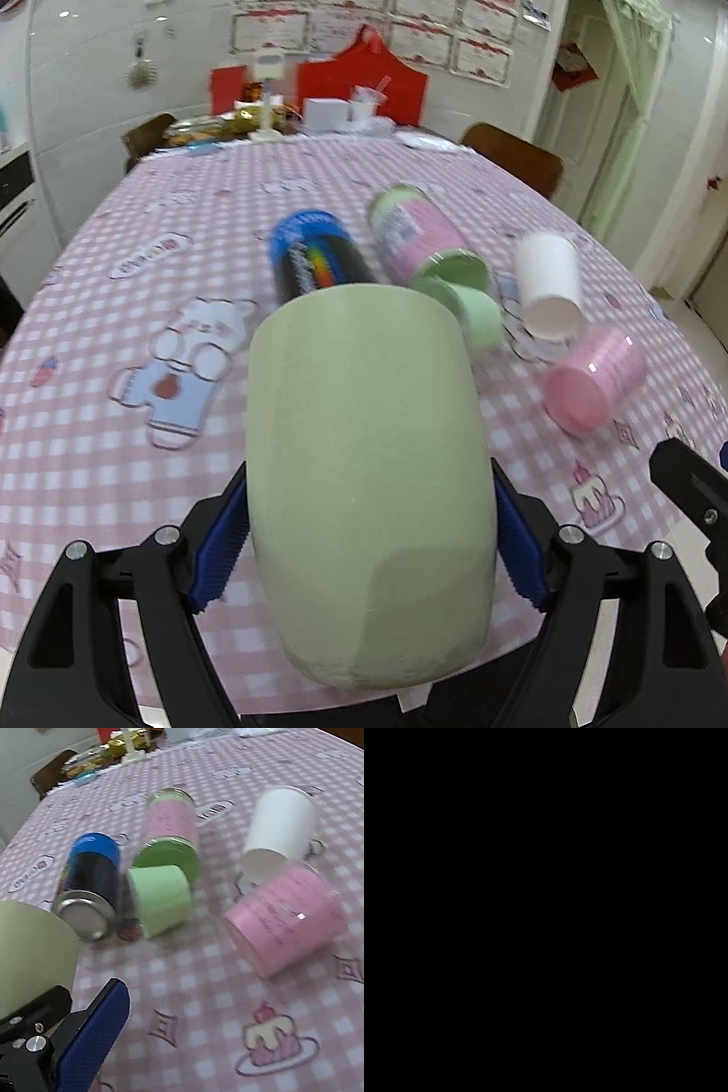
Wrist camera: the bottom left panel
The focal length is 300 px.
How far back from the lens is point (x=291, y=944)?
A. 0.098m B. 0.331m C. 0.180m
C
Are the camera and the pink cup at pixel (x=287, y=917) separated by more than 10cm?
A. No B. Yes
B
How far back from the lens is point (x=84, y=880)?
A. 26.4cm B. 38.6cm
A
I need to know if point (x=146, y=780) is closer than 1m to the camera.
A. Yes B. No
A
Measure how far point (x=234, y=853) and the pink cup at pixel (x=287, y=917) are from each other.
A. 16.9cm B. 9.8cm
A
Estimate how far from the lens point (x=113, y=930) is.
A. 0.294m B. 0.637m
A
